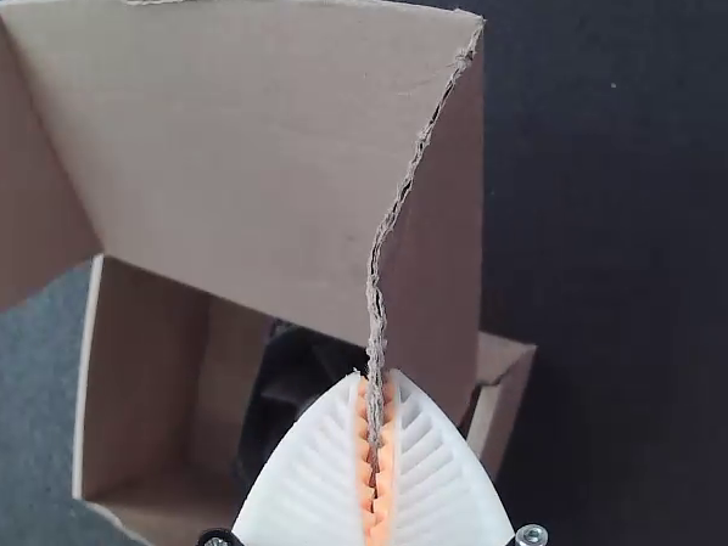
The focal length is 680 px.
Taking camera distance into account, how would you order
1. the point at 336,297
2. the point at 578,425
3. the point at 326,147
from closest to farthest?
the point at 326,147
the point at 336,297
the point at 578,425

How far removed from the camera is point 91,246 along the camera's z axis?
0.27m

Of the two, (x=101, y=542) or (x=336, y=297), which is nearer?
(x=336, y=297)

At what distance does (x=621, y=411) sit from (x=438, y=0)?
0.22 metres

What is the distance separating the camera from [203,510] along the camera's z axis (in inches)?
12.40

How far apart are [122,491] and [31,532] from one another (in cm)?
21.1

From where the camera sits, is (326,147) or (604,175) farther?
(604,175)

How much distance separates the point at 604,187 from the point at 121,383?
241mm

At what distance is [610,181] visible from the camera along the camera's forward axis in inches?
11.00

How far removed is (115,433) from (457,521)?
235mm

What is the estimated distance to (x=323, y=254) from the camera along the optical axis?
21.4 cm

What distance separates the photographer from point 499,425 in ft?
0.79

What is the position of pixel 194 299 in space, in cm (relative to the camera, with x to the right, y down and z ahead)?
(-8.9, 1.4, 34.2)

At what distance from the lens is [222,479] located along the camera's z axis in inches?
13.91

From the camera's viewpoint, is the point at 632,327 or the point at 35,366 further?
the point at 35,366

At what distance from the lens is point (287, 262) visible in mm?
225

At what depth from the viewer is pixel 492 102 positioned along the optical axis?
299 millimetres

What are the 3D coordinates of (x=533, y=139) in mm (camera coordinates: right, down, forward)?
(77, -61, 292)

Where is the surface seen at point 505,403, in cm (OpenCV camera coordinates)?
(5.2, 4.8, 23.8)

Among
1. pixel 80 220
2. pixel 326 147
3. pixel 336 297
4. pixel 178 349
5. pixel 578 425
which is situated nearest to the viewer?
pixel 326 147

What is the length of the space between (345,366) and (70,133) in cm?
16.0

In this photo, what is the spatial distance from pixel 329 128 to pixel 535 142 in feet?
0.47

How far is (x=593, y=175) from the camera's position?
282 millimetres
